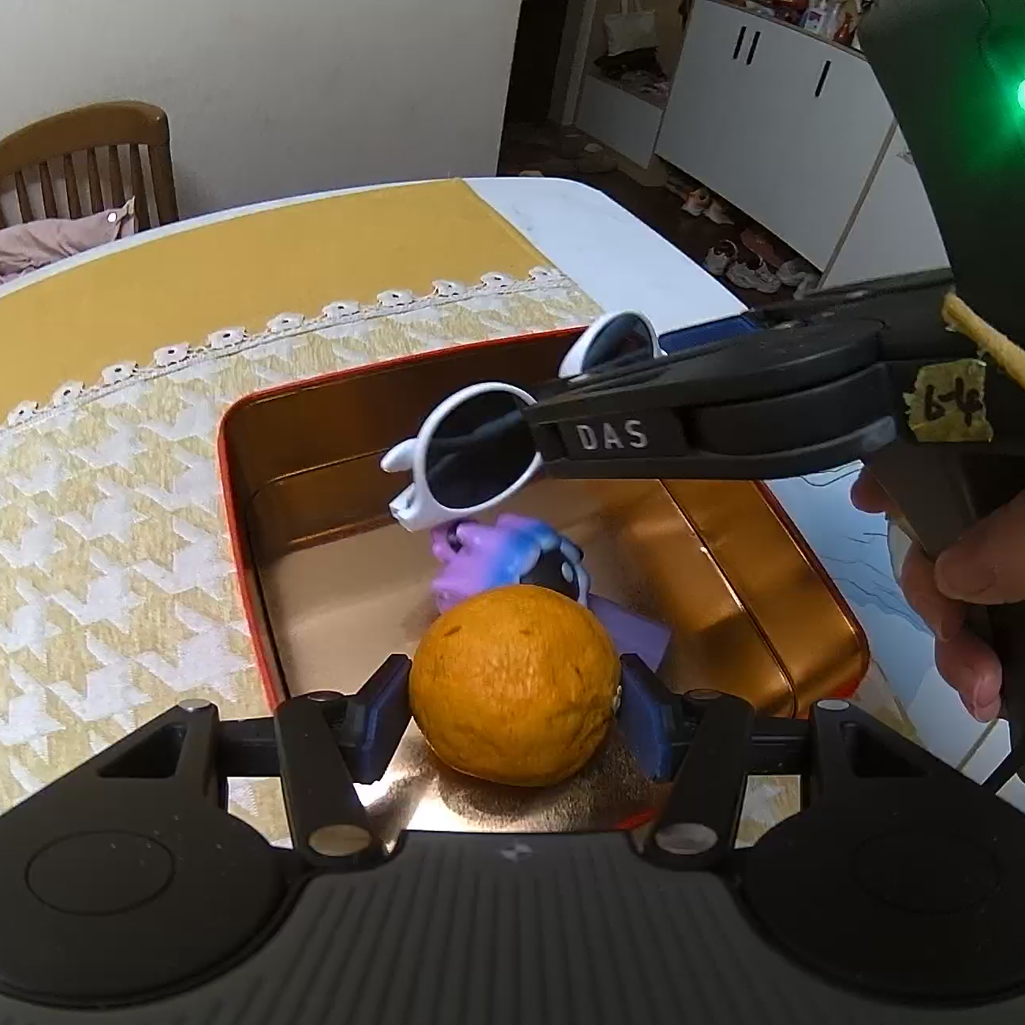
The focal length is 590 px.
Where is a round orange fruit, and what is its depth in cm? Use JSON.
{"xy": [517, 674], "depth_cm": 12.3}
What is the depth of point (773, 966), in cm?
4.0
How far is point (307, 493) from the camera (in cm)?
24.3
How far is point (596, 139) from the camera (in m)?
2.400
